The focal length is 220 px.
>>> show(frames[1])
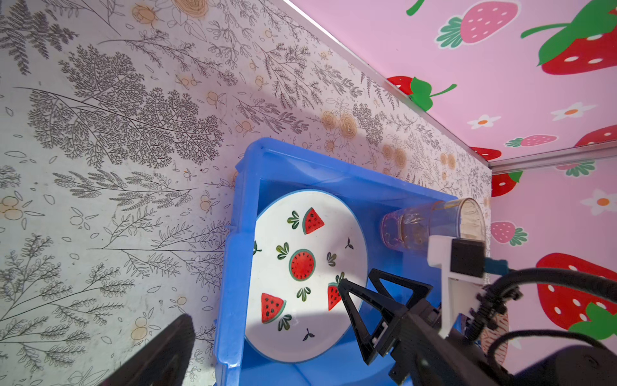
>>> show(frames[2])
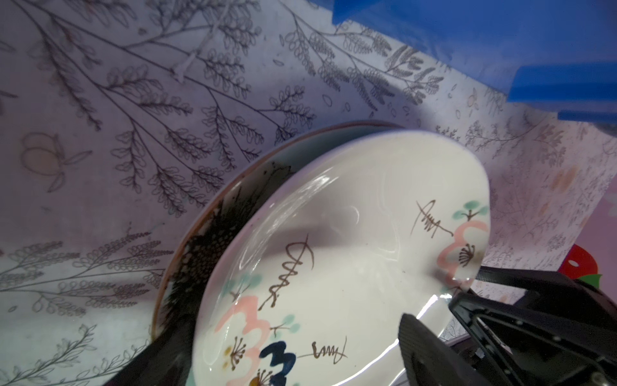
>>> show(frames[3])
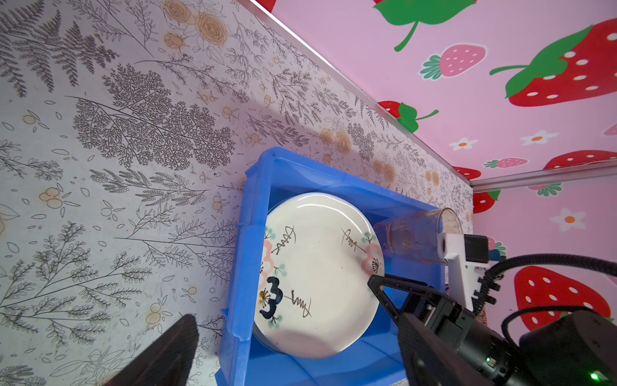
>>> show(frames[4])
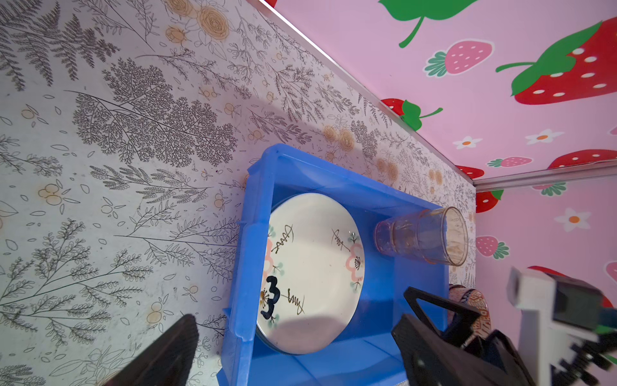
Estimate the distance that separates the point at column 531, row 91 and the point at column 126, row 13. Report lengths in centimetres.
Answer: 66.5 cm.
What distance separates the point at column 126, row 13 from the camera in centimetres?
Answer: 23.5 cm.
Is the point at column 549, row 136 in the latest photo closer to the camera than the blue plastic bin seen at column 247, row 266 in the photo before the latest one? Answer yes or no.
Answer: No.
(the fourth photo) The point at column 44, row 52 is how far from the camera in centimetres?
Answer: 19.9 cm.
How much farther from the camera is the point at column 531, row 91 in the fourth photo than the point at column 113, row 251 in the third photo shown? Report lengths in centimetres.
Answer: 20.1 cm.
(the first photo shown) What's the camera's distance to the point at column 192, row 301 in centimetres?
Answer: 23.7 cm.
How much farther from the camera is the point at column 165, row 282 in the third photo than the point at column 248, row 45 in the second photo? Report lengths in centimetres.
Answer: 15.2 cm.
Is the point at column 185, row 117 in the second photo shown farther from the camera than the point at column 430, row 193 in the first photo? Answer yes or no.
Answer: No.
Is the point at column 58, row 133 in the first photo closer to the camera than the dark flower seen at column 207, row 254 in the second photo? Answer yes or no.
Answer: No.
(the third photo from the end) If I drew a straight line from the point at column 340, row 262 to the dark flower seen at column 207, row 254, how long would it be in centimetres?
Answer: 8.1 cm.
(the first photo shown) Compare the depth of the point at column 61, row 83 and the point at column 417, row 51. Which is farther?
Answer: The point at column 417, row 51.
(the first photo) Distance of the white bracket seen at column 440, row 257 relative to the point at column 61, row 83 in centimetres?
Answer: 38.8 cm.
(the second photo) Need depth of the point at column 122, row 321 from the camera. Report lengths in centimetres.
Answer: 10.4 cm.
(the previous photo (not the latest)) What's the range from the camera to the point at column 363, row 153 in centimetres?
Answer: 44.6 cm.
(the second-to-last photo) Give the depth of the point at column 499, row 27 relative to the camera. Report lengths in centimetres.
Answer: 33.3 cm.
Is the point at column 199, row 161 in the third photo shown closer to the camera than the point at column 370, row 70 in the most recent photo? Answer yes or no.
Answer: Yes.
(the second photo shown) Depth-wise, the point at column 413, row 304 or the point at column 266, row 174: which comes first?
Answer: The point at column 266, row 174.
